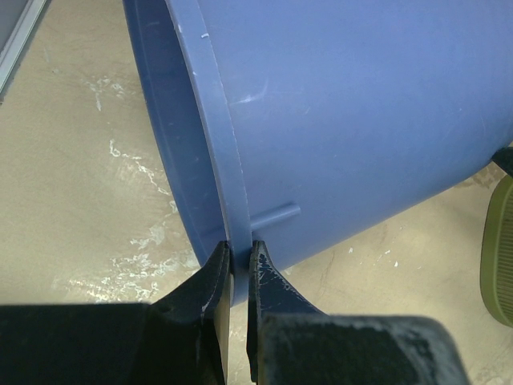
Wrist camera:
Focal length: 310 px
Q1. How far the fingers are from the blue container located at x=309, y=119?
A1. 66mm

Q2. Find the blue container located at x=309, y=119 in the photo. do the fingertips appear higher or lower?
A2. lower

